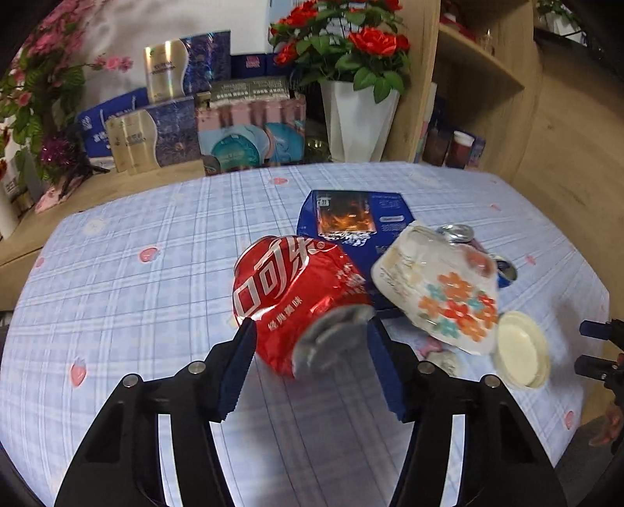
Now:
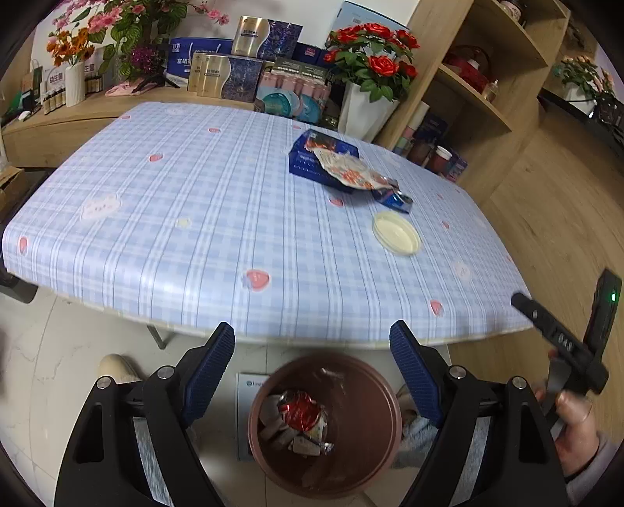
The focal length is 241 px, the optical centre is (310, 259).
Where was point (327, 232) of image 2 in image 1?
hidden
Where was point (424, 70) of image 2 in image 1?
[421, 37]
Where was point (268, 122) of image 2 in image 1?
[233, 191]
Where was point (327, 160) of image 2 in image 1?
[403, 283]
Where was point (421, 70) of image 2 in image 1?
[414, 38]
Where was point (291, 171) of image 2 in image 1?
hidden
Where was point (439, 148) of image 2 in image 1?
[457, 135]
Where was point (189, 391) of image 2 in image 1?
on the gripper
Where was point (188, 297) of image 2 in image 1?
out of view
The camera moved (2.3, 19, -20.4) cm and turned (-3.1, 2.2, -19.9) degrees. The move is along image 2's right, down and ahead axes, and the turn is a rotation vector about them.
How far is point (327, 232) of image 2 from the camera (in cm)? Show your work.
In image 1: hidden, so can't triangulate
Depth ≈ 33.2 cm
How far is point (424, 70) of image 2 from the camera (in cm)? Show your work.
In image 1: (421, 37)
Lens distortion: too large to triangulate
Depth ≈ 48.0 cm
